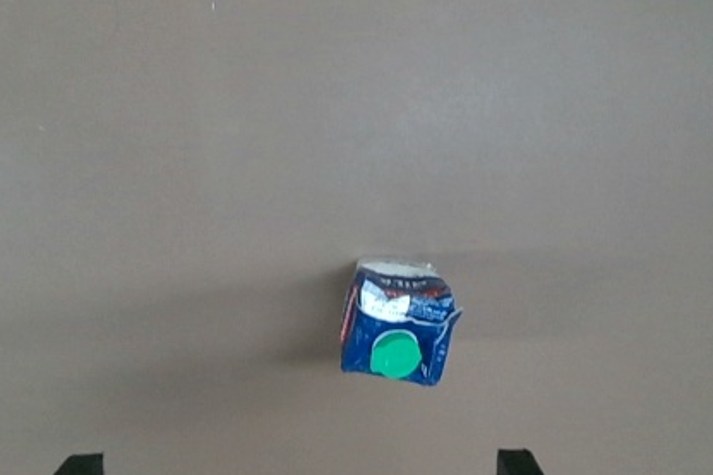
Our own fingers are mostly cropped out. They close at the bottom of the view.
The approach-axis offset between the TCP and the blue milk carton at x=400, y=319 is 28 centimeters.
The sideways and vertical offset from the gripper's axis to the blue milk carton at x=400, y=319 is 5 centimeters right and 4 centimeters down.
